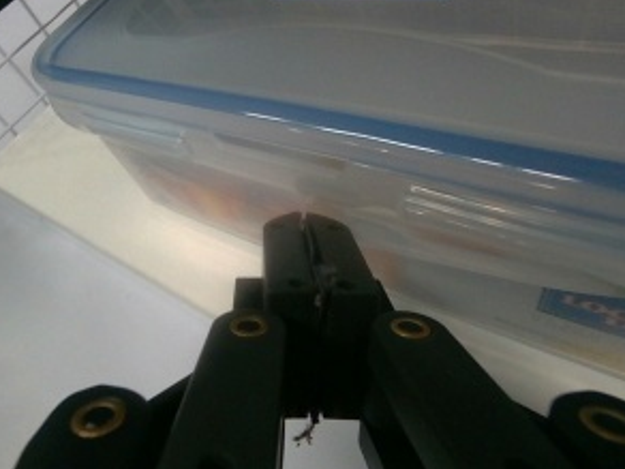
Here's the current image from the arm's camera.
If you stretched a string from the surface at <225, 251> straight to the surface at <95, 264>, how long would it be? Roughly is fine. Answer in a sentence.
The surface at <225, 251> and the surface at <95, 264> sit about 3 inches from each other.
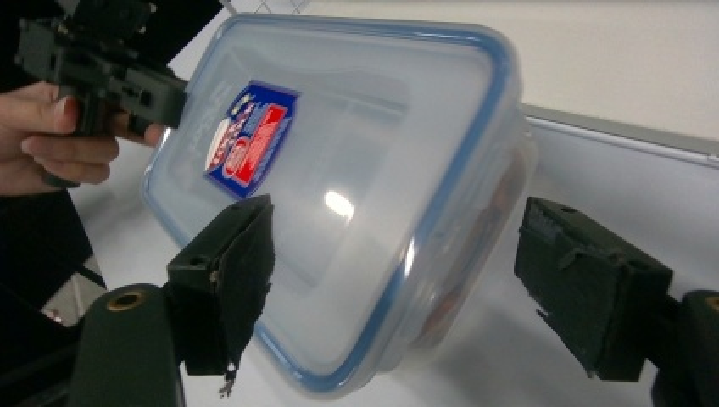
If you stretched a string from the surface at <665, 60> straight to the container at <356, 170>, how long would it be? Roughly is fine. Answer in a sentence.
The surface at <665, 60> and the container at <356, 170> sit about 6 inches from each other.
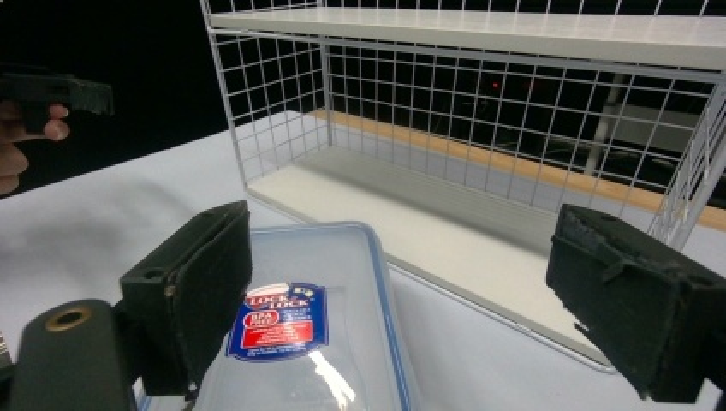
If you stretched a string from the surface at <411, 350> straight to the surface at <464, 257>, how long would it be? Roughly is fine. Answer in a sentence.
The surface at <411, 350> and the surface at <464, 257> sit about 4 inches from each other.
